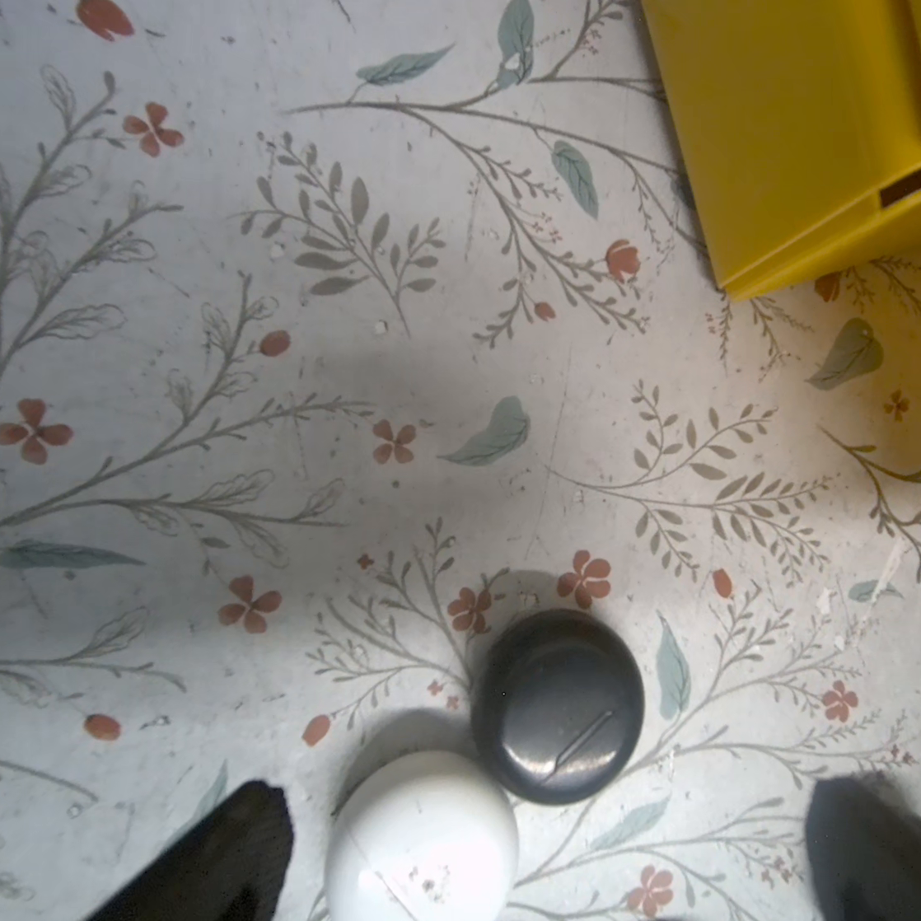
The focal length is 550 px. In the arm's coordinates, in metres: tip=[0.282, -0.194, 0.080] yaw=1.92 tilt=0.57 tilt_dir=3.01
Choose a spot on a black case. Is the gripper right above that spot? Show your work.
Black case: pixel (558, 705)
Going straight down, the gripper lands at: (486, 709)
Error right in the image ≈ 0.019 m
Error up in the image ≈ -0.001 m
Image right, in the arm's axes = (cos(yaw), sin(yaw)) = (cos(1.92), sin(1.92)) = (-0.342, 0.940)
Image up, in the arm's axes = (-sin(yaw), cos(yaw)) = (-0.940, -0.342)
Move = error right × image right + error up × image up = 0.019 × (-0.342, 0.940) + (-0.001) × (-0.940, -0.342) = (-0.006, 0.018) m
Target = tip + move = (0.282, -0.194) + (-0.006, 0.018) = (0.276, -0.176) m
Distance to move = √((-0.006)² + 0.018²) = 0.019 m
Lined up (within 0.02 m)? 0.019 < 0.02, so yes
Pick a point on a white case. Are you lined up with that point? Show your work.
White case: pixel (418, 860)
Going straight down, the gripper lands at: (486, 709)
Error right in the image ≈ -0.017 m
Error up in the image ≈ -0.032 m
Image right, in the arm's axes = (cos(yaw), sin(yaw)) = (cos(1.92), sin(1.92)) = (-0.342, 0.940)
Image up, in the arm's axes = (-sin(yaw), cos(yaw)) = (-0.940, -0.342)
Move = error right × image right + error up × image up = -0.017 × (-0.342, 0.940) + (-0.032) × (-0.940, -0.342) = (0.036, -0.005) m
Target = tip + move = (0.282, -0.194) + (0.036, -0.005) = (0.318, -0.199) m
Distance to move = √(0.036² + (-0.005)²) = 0.036 m
Lined up (within 0.02 m)? 0.036 ≥ 0.02, so no
